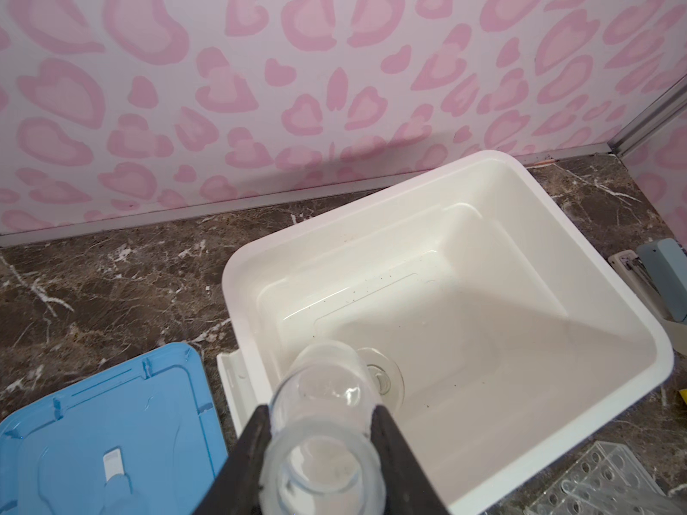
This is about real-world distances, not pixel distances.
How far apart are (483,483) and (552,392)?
0.410 ft

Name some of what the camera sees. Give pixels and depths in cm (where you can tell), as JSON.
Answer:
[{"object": "white bin", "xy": [475, 249], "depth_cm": 40.3}, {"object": "clear beaker", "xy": [322, 428]}]

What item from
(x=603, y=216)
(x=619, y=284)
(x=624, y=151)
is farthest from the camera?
(x=624, y=151)

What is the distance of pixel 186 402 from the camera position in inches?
13.46

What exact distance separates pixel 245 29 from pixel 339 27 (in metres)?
0.099

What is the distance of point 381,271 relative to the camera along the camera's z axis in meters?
0.432

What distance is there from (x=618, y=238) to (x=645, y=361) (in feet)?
1.162

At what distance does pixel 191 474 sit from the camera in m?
0.316

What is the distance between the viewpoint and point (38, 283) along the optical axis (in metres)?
0.380

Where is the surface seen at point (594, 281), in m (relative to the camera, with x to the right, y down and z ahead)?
(0.226, 0.020, 0.283)

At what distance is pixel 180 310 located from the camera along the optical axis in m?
0.389

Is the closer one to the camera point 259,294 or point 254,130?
point 259,294

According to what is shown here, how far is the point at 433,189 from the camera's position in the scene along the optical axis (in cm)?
31.5

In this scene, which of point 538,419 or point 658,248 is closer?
point 538,419

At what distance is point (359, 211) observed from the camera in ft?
0.926

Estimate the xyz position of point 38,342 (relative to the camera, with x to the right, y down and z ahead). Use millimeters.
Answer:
(-407, 106, 351)

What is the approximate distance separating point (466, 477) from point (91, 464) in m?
0.393

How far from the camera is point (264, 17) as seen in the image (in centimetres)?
28.3
